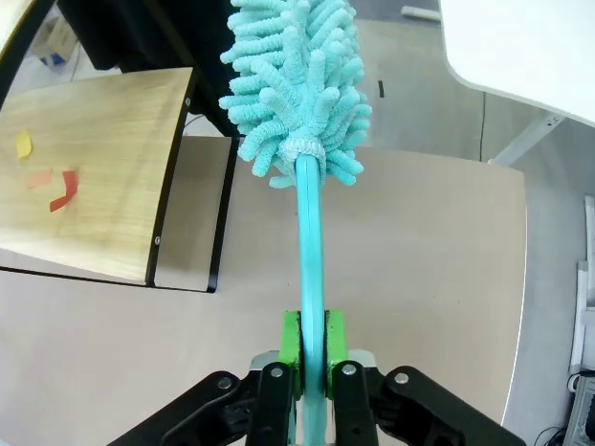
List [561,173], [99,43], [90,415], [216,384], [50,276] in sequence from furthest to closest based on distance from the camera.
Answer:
[561,173], [99,43], [50,276], [90,415], [216,384]

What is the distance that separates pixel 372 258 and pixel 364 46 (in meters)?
1.34

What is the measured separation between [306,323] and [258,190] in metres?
0.31

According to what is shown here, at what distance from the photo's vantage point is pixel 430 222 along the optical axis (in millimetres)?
403

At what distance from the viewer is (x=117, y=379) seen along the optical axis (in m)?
0.40

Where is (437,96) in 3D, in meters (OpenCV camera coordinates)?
(0.602, -0.546, 1.332)

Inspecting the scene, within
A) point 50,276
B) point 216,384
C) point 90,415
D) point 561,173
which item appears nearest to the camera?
point 216,384

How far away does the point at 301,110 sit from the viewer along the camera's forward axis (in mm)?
140

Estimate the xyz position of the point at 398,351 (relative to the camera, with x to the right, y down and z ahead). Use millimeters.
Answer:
(120, 152, 377)

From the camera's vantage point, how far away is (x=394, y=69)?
1375mm

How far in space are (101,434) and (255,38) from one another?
0.54 meters

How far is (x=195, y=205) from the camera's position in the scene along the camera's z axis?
43.4 centimetres

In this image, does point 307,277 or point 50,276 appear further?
point 50,276

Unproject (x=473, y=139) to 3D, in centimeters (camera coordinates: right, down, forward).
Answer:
(73.4, -35.0, 128.0)

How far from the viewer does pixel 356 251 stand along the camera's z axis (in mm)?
404

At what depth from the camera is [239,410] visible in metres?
0.10

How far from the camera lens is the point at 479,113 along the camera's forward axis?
1.30 metres

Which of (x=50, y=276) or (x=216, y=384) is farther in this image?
(x=50, y=276)

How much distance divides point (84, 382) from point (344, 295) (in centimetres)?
39.8

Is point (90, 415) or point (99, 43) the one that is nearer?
point (90, 415)

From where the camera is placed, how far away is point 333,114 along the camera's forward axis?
0.15 m

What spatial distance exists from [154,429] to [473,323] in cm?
39.7

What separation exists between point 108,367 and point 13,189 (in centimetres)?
26.9
